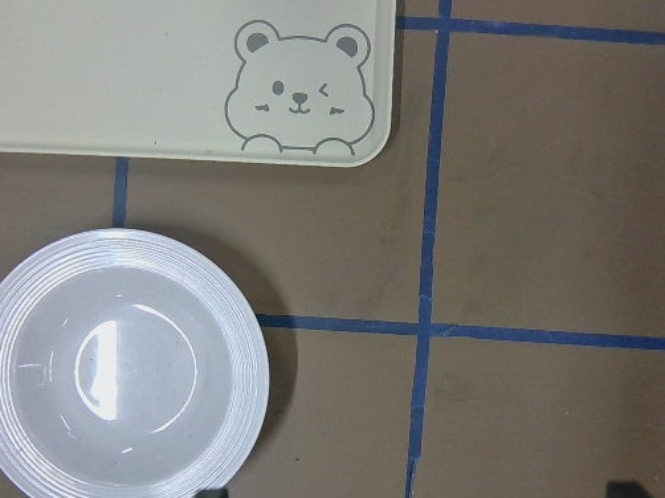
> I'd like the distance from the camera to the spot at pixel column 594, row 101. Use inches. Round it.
Close to 19in.
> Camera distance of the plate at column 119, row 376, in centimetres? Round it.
49cm or so.
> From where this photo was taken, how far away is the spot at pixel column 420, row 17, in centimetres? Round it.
Close to 49cm.
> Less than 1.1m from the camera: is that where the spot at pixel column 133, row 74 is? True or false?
True
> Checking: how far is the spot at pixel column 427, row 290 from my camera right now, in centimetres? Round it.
Close to 48cm.
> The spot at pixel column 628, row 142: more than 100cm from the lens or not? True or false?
False
